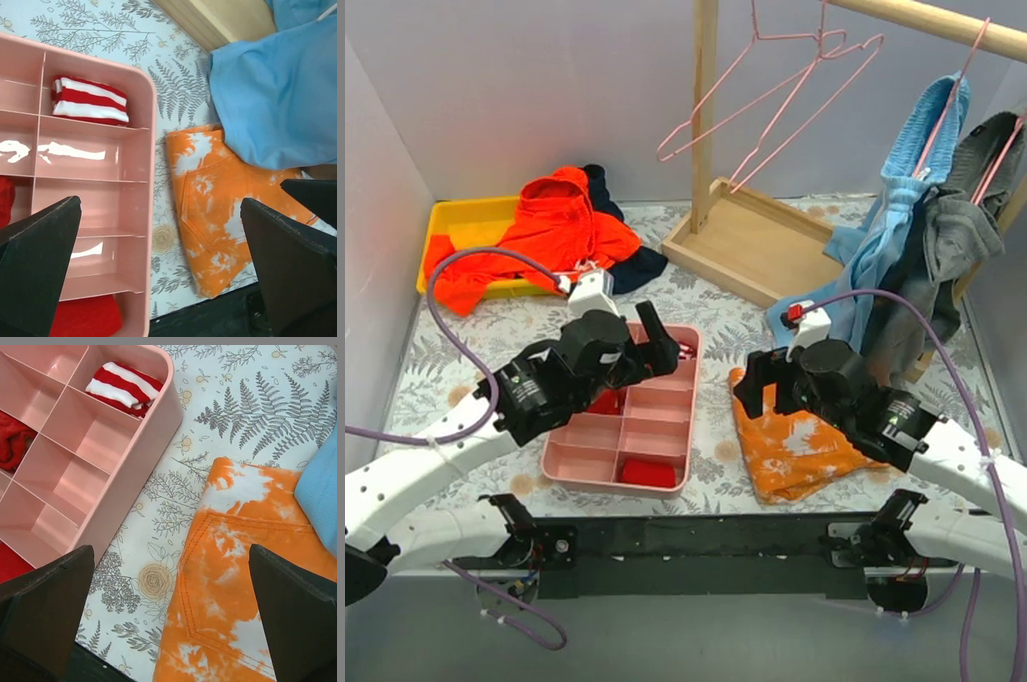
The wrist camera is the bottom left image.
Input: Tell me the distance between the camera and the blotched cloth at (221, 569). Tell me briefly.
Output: Roughly 266 millimeters.
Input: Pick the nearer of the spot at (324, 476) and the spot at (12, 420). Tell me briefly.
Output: Should be the spot at (324, 476).
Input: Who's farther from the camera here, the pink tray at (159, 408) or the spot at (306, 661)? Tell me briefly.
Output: The pink tray at (159, 408) is the more distant one.
